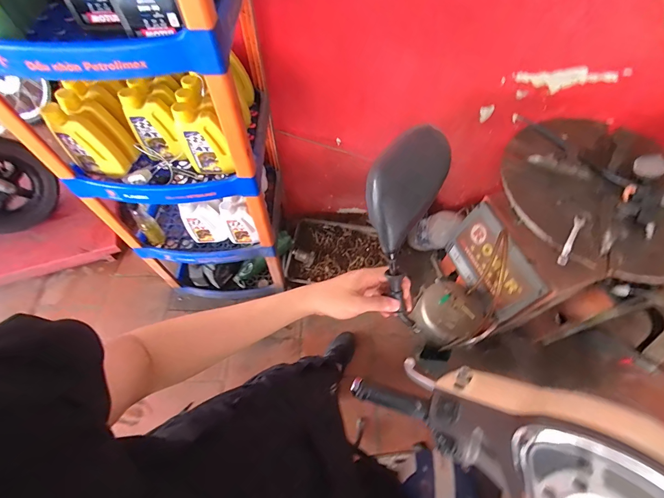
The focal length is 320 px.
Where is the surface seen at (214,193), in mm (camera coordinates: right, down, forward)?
(-319, -150, 865)

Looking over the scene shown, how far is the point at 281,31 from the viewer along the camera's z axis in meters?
0.877

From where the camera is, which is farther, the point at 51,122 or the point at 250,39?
the point at 250,39

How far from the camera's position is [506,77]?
1.040 meters

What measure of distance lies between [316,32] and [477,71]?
54.1cm

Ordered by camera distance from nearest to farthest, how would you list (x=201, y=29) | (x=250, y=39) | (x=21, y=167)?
1. (x=201, y=29)
2. (x=250, y=39)
3. (x=21, y=167)

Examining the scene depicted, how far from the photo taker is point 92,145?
79.6 centimetres

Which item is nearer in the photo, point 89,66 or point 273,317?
point 273,317

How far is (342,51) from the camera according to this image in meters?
0.979

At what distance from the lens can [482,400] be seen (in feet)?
1.361

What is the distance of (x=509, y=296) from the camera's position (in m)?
1.010

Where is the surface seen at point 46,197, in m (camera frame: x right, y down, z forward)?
(-1.278, -0.229, 1.430)

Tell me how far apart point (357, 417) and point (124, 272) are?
1245 millimetres

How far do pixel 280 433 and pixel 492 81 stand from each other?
3.893 ft

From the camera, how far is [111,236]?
1.415 m

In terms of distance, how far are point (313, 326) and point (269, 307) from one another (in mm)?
993

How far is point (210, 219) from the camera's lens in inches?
44.05

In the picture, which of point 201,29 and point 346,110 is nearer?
point 201,29

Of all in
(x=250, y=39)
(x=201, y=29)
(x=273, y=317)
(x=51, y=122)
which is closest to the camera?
(x=273, y=317)

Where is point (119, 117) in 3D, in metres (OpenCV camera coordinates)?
(-0.630, -0.389, 0.944)

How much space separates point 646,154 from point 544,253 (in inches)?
13.21

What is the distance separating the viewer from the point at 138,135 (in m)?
0.843

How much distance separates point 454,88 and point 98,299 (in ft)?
5.907
